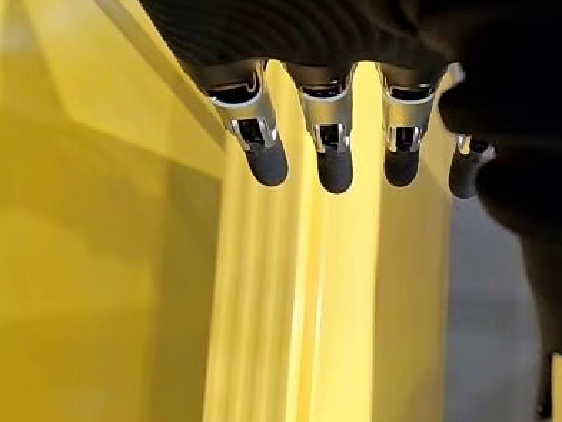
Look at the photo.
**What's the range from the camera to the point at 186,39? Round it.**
10 centimetres

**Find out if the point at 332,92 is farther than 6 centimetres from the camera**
yes

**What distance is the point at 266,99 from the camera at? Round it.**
13 centimetres

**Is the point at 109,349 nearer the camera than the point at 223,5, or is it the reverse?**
the point at 223,5

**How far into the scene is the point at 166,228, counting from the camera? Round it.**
56 centimetres

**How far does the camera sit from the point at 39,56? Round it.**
45 centimetres

